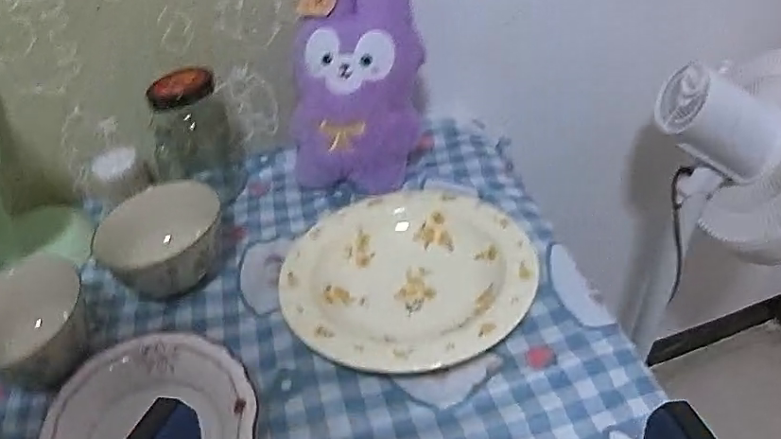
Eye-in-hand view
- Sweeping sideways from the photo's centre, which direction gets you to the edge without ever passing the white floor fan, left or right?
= left
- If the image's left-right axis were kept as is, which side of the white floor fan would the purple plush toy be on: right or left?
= left
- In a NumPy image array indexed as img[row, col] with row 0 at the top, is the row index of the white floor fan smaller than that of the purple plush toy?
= no
